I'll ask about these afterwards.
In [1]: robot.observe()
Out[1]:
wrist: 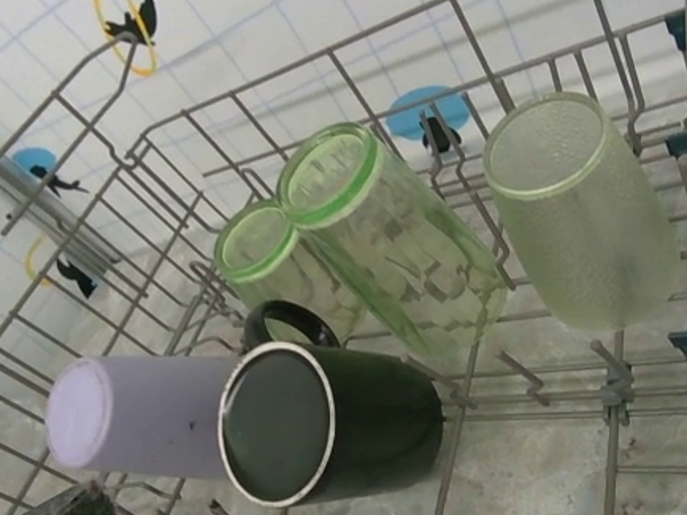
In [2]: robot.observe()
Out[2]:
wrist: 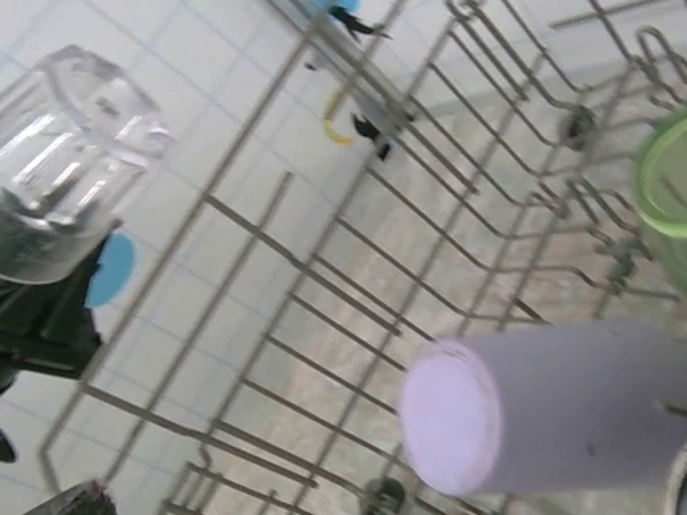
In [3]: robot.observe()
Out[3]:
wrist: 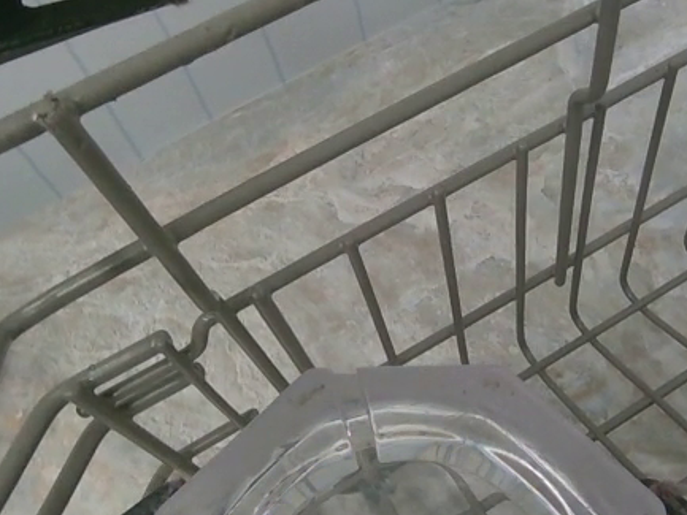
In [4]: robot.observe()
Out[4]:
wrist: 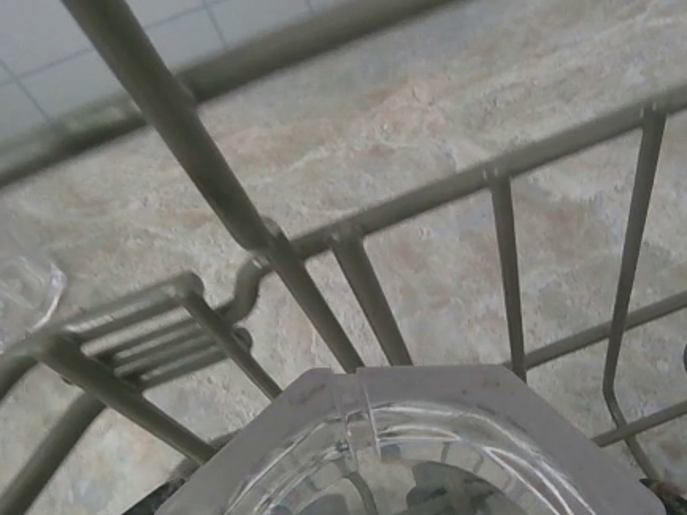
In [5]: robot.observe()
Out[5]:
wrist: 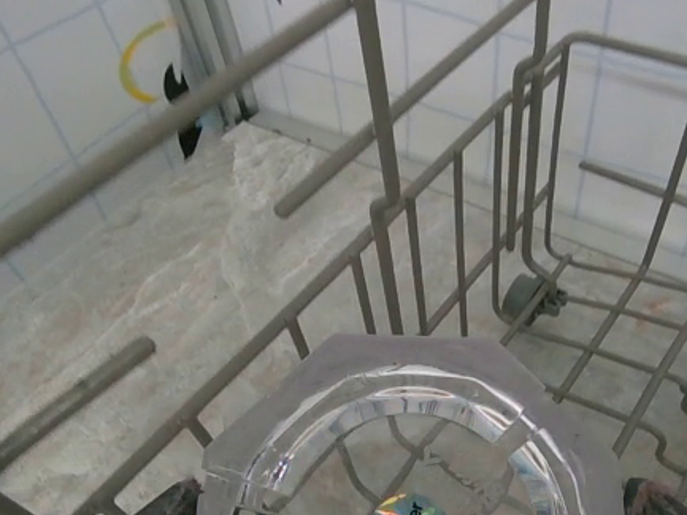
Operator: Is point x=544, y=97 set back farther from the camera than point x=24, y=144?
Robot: No.
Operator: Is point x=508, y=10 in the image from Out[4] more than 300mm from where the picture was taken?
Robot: Yes.
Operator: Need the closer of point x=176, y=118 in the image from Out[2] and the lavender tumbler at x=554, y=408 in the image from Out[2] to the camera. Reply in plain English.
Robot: The lavender tumbler at x=554, y=408 in the image from Out[2] is closest.
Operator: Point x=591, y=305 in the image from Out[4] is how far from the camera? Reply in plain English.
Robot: 259mm from the camera.
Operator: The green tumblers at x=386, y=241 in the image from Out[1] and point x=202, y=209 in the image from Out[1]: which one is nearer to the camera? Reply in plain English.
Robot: The green tumblers at x=386, y=241 in the image from Out[1] is nearer the lens.
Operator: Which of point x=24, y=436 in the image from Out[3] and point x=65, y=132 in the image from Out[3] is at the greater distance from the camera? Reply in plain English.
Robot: Point x=24, y=436 in the image from Out[3] is further.
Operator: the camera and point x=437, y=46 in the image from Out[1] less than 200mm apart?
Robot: No.
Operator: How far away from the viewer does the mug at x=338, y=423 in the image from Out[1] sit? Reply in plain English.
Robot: Its depth is about 280mm.
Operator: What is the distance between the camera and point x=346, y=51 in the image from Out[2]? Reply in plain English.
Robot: 779mm.
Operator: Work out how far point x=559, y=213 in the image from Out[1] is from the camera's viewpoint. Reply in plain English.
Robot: Its depth is about 259mm.
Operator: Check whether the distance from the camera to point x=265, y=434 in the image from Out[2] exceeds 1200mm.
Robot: No.
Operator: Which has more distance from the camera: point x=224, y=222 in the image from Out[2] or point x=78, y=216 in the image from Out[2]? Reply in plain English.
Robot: Point x=224, y=222 in the image from Out[2].
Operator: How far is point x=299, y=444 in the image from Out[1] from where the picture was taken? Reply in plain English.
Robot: Its depth is about 290mm.
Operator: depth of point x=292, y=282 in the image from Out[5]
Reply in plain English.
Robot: Somewhere near 418mm.
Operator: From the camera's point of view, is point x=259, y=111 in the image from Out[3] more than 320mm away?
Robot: Yes.
